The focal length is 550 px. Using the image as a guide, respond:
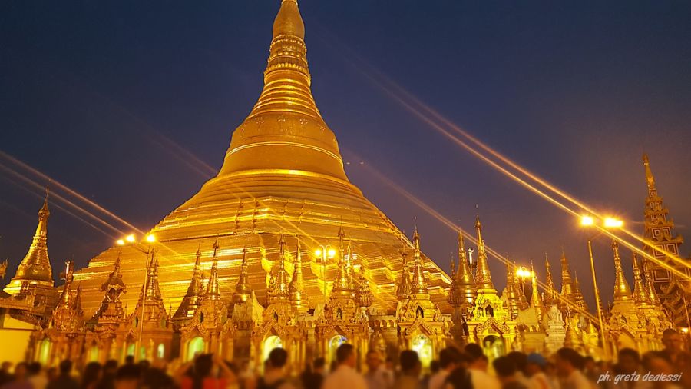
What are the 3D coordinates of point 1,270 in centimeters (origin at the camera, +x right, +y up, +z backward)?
(-1799, -395, -2881)

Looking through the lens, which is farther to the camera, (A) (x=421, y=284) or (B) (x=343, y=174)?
(B) (x=343, y=174)

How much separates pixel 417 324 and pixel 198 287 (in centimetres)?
1101

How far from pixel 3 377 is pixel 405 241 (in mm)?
28379

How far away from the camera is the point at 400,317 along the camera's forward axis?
18906mm

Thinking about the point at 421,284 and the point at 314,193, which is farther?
the point at 314,193

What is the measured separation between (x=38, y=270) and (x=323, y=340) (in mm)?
22988

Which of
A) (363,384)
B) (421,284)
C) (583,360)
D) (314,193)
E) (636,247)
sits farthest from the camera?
(636,247)

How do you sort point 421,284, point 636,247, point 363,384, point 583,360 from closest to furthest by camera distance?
point 363,384, point 583,360, point 421,284, point 636,247

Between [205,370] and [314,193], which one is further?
[314,193]

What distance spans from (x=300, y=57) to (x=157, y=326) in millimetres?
26400

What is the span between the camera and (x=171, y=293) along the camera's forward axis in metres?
26.7

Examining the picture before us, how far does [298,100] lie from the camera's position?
40062 millimetres

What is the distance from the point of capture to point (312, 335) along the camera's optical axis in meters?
19.5

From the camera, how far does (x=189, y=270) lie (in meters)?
27.6

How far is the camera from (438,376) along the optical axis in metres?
6.68

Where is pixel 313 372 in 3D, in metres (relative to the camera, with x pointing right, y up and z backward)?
(-0.40, -2.25, -6.99)

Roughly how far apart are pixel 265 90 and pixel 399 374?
35804 mm

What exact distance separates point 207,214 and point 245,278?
30.4ft

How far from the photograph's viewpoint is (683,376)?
7324 mm

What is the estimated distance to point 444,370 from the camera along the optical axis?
22.7ft

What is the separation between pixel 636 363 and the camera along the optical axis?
7562 mm

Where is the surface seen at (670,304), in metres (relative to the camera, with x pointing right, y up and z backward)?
(21.17, -7.17, -35.91)
